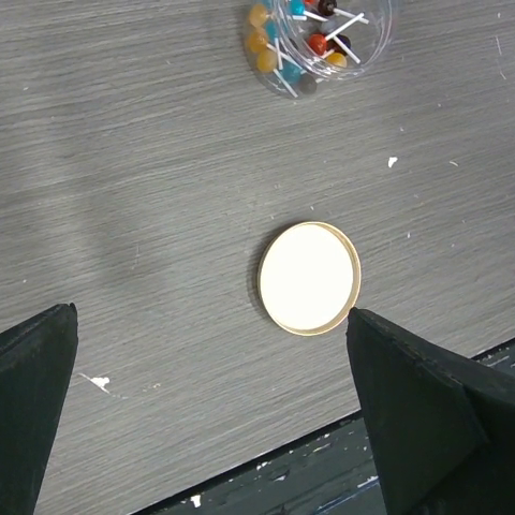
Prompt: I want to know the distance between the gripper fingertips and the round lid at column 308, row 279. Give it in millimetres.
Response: 216 mm from the fingertips.

